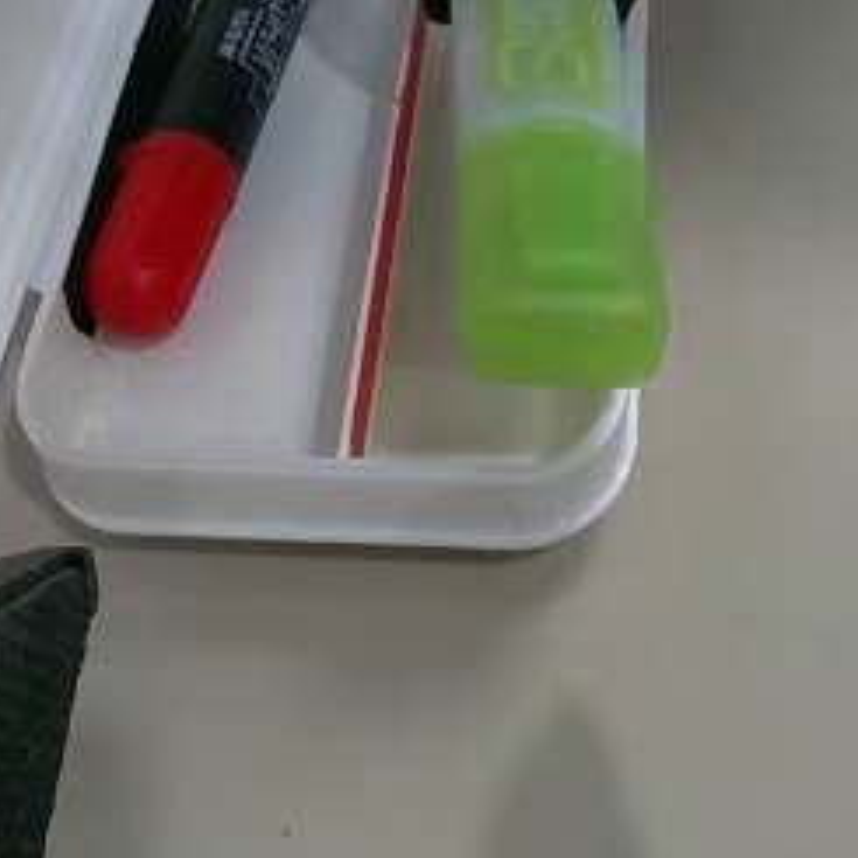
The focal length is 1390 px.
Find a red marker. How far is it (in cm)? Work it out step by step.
Pixel: (183, 166)
Endpoints: (180, 63), (270, 101)
Span in the image = √((270 − 180)² + (101 − 63)²) = 98 px
Actual span ≈ 1.4 cm
Distance = focal length × actual span ÷ span in the image = 1390 × 1.4 ÷ 98 = 19.9 cm
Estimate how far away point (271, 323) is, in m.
0.194
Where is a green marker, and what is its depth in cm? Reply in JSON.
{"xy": [565, 306], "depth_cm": 14.4}
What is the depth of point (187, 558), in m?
0.177
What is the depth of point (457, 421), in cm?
18.3
